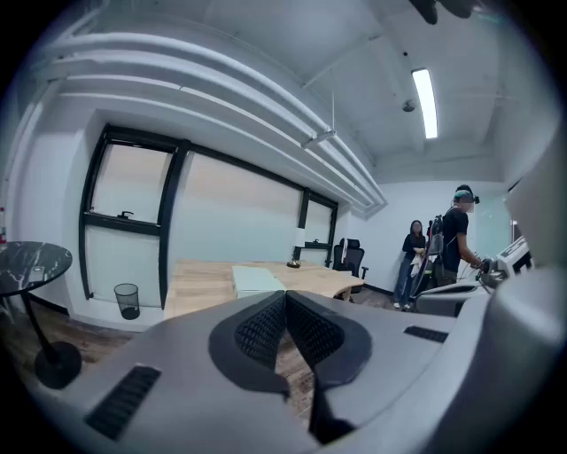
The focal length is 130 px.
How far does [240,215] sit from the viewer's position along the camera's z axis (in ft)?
4.839

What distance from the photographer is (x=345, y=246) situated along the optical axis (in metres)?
2.155

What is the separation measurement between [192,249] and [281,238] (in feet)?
3.587

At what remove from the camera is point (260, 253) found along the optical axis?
1662 mm

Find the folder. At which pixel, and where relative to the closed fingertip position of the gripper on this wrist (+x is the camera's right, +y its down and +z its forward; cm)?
(256, 280), offset (-14.7, 21.5, 54.1)

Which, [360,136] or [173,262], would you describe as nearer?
[173,262]

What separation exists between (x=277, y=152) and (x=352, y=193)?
1.719 metres

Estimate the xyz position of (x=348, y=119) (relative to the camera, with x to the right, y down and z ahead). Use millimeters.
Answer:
(1109, -1866, 1786)

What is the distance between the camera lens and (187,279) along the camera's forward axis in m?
0.576

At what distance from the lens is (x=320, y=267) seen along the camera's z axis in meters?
1.379

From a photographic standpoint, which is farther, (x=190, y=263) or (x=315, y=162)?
(x=315, y=162)

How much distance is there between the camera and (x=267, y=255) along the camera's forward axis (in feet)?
5.634

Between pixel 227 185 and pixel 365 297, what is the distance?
2916mm

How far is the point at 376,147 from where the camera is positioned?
2.270 m

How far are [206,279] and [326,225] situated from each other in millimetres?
2184

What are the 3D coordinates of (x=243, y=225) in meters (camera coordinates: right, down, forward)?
(-0.467, -0.029, 1.505)

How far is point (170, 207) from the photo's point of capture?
986 millimetres

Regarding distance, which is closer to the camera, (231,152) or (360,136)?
(231,152)
